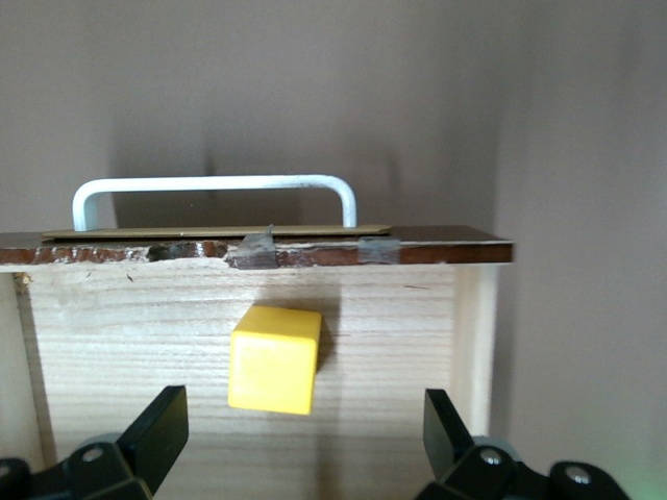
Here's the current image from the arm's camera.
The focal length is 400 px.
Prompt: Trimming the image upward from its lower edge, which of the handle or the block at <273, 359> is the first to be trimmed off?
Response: the block

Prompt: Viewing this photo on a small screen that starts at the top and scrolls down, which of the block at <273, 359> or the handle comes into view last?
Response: the block

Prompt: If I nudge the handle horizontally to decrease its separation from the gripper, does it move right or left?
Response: right

